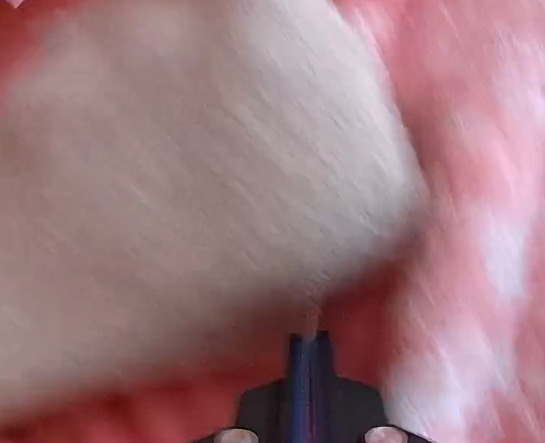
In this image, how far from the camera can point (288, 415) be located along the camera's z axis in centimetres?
8.4

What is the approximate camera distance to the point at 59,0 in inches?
17.19

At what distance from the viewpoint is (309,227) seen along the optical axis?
122mm

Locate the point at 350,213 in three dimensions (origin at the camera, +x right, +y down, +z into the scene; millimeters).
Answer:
(21, -2, 121)

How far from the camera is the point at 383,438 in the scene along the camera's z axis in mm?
74

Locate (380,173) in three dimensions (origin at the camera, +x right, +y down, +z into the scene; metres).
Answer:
(0.029, -0.013, 0.122)

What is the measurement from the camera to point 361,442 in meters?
0.074

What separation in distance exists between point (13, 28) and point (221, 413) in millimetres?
562

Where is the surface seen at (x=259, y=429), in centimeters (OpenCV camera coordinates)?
(-0.3, 4.0, 8.2)

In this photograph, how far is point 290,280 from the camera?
4.94 inches

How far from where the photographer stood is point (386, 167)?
0.403ft

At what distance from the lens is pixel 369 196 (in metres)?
0.121

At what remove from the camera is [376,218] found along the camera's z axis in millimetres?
121
